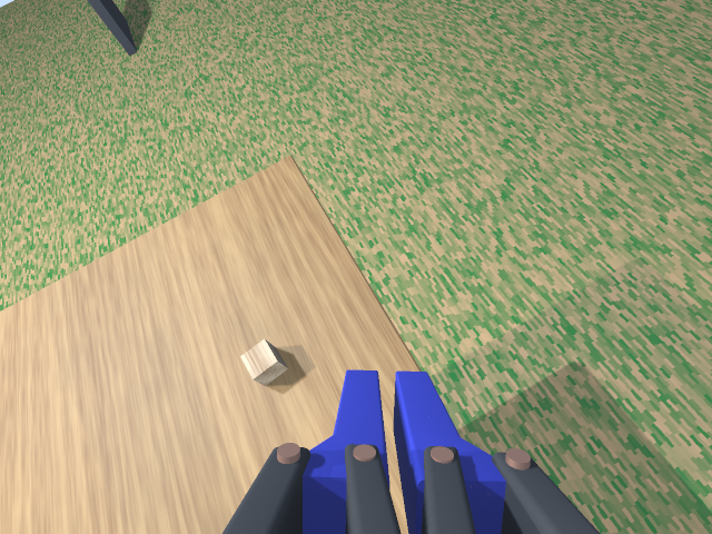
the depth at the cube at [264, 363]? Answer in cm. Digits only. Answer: 37.4
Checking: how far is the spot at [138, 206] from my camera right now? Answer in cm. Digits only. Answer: 171.8
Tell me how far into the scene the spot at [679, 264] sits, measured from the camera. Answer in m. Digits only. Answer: 1.109
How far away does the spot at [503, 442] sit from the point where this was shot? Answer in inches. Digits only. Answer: 39.2
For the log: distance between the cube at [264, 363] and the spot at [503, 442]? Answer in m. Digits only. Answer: 0.848
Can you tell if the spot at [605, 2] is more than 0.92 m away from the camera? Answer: Yes
